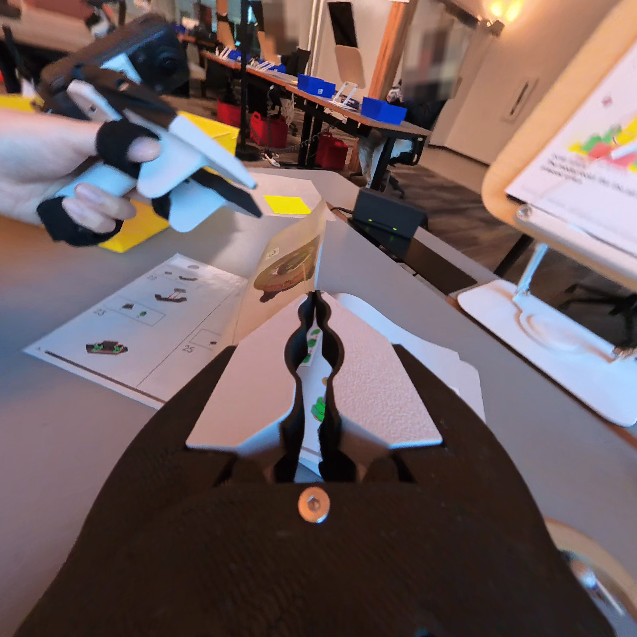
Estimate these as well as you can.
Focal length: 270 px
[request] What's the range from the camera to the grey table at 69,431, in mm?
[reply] 179 mm
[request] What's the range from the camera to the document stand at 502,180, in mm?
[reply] 316 mm
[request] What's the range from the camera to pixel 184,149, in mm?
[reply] 188 mm
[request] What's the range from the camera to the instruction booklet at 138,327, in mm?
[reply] 249 mm
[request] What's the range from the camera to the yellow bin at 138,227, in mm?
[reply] 323 mm
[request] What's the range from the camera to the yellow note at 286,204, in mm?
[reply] 525 mm
